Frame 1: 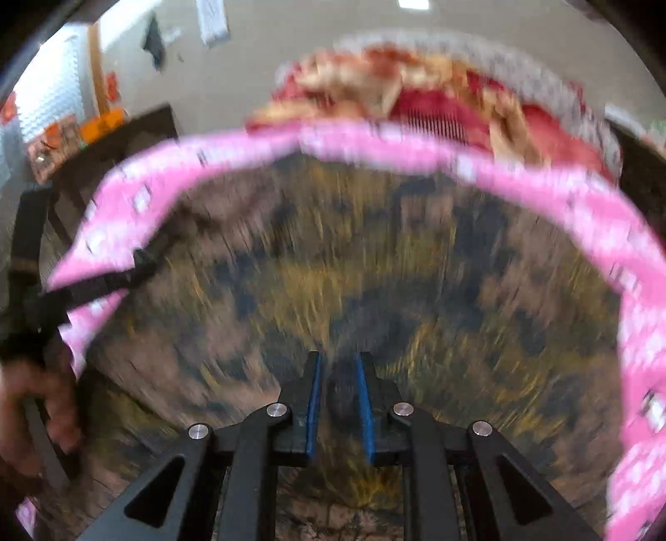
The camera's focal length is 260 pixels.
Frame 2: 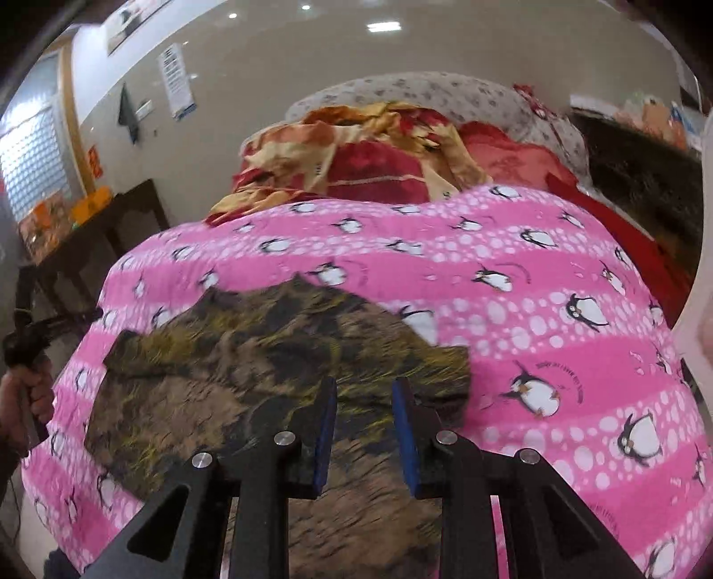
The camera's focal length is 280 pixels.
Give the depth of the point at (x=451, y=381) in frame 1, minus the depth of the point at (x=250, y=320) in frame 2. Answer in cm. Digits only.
-18.0
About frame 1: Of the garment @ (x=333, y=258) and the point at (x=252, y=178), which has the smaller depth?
garment @ (x=333, y=258)
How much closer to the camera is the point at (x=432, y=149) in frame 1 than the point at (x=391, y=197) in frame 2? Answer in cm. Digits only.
38.7
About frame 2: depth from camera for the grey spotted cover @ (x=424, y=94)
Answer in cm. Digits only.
66.4
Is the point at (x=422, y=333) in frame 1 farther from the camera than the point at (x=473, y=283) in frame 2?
No.
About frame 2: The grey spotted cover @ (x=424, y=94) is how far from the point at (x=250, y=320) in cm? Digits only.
87.9
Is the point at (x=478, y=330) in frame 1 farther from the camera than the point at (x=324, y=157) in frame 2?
No.
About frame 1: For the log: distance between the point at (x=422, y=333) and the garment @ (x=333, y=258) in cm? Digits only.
7.5
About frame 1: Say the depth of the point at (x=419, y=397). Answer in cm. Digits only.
11.4
